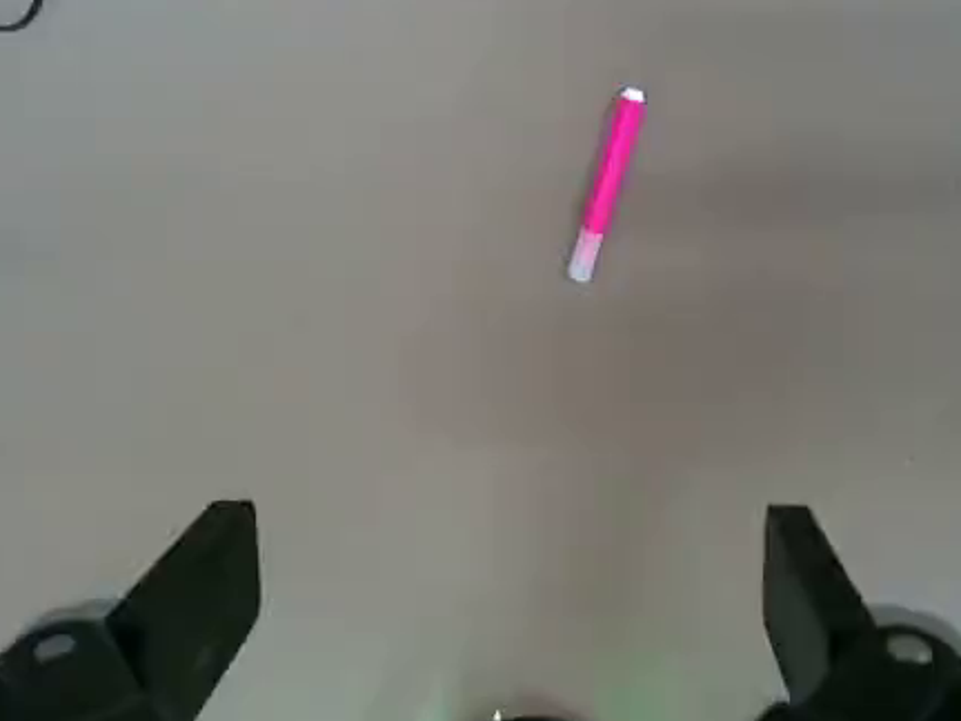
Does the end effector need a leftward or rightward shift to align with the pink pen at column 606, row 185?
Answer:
Right, as far as I can tell.
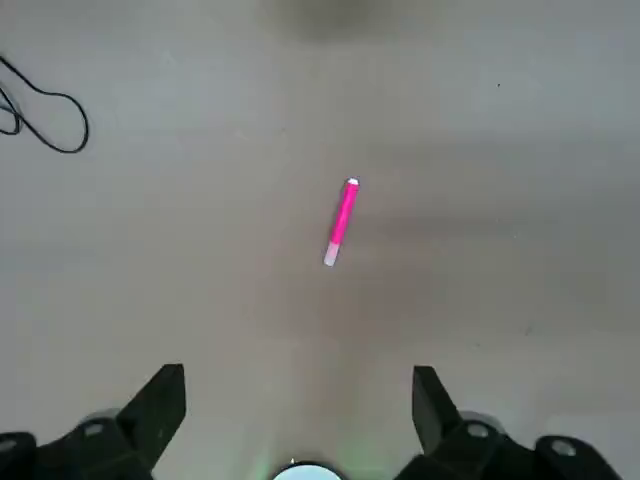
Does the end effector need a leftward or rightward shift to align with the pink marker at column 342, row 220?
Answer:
Right, as far as I can tell.
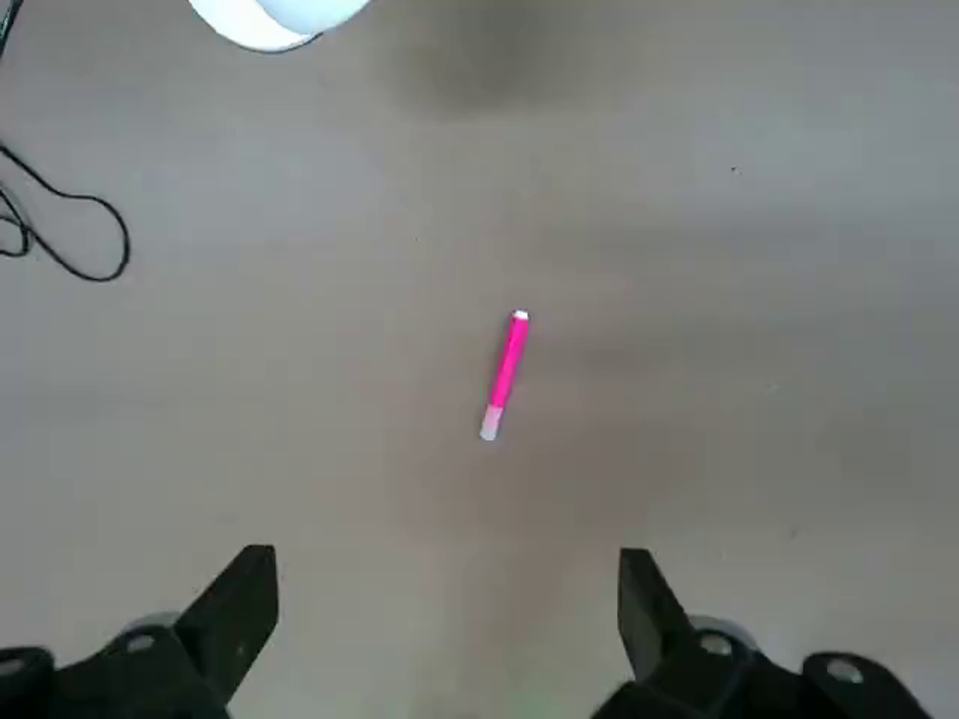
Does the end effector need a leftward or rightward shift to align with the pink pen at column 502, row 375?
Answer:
Right, as far as I can tell.
